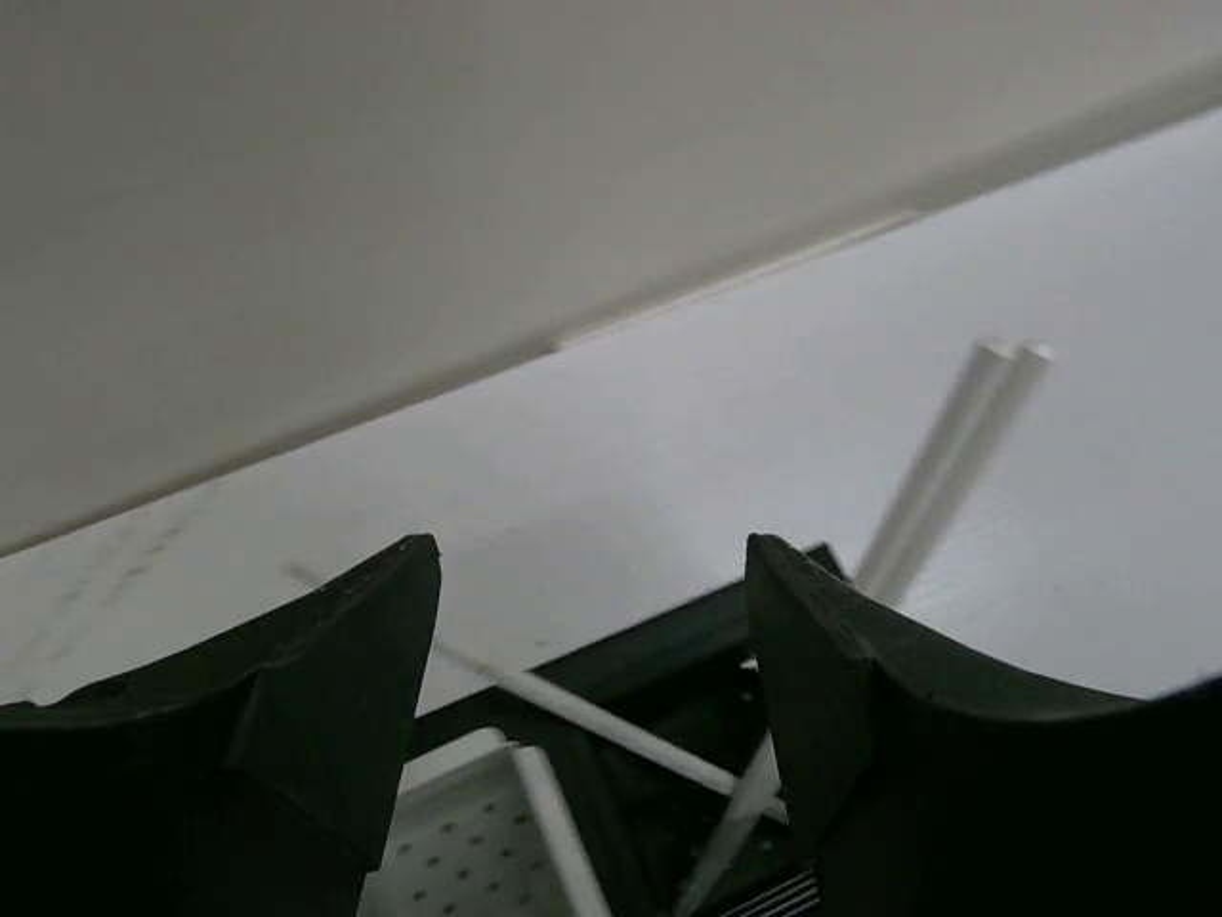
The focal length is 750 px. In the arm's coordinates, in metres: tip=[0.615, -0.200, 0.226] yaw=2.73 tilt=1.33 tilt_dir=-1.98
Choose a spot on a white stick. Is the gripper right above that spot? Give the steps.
White stick: at (524, 686)
Where the gripper would land: (597, 627)
Gap right in the picture ≈ -0.018 m
Gap up in the picture ≈ -0.019 m
Picture right, in the arm's axes = (cos(yaw), sin(yaw)) = (cos(2.73), sin(2.73)) = (-0.916, 0.400)
Picture up, in the arm's axes = (-sin(yaw), cos(yaw)) = (-0.400, -0.916)
Move = gap right · picture right + gap up · picture up = -0.018 · (-0.916, 0.400) + (-0.019) · (-0.400, -0.916) = (0.024, 0.010) m
Goal = tip + move = (0.615, -0.200) + (0.024, 0.010) = (0.639, -0.190) m
Distance to move = √(0.024² + 0.010²) = 0.026 m
Lined up (within 0.02 m)? 0.026 ≥ 0.02, so no
